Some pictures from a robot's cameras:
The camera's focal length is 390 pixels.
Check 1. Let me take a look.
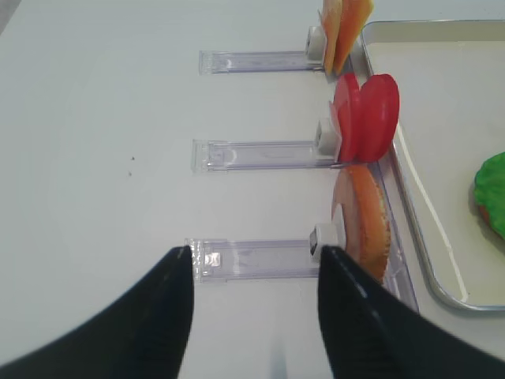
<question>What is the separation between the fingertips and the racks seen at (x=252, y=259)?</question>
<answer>21.8 cm</answer>
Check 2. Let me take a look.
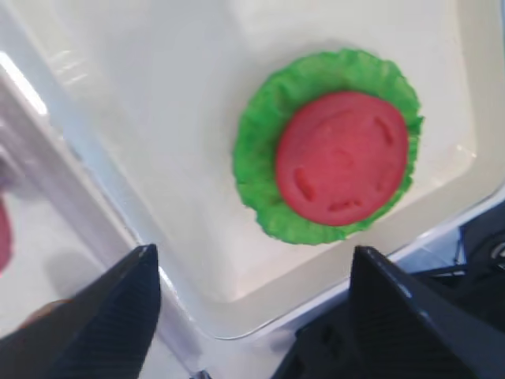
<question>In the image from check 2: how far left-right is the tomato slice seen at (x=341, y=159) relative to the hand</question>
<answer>4.8 cm to the right</answer>
